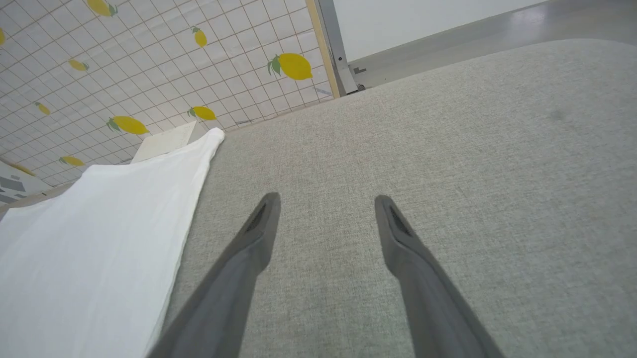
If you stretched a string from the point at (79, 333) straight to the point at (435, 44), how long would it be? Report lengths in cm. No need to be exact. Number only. 108
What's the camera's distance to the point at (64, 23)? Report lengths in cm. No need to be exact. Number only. 58
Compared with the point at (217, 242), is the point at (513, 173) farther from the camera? no
